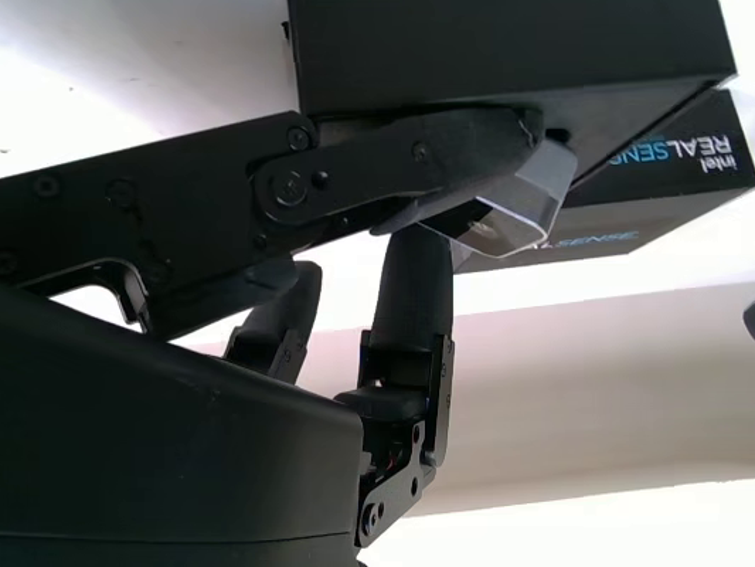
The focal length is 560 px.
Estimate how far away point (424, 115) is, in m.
0.099
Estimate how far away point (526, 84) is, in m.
0.104
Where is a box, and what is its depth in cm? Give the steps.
Position in the image: (495, 24)
Endpoints: (295, 51), (731, 51)
Size in the image = 731 - 295 = 436 px
True size: about 8.3 cm
Depth = focal length * true size / size in the image = 560 * 8.3 / 436 = 10.7 cm
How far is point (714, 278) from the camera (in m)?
0.670
